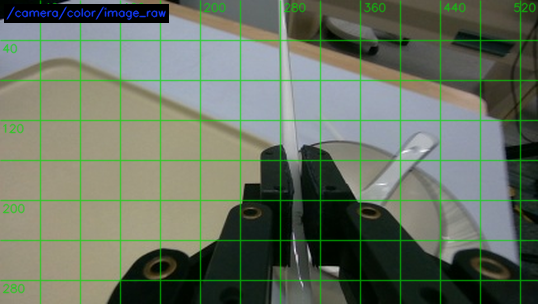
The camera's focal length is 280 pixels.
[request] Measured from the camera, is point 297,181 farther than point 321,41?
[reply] No.
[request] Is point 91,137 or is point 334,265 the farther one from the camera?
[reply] Point 91,137.
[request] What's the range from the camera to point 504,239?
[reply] 25.4 centimetres.
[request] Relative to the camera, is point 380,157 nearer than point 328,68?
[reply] Yes.
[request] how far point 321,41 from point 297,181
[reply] 187.1 centimetres.
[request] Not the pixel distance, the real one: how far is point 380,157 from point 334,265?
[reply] 15.6 centimetres.
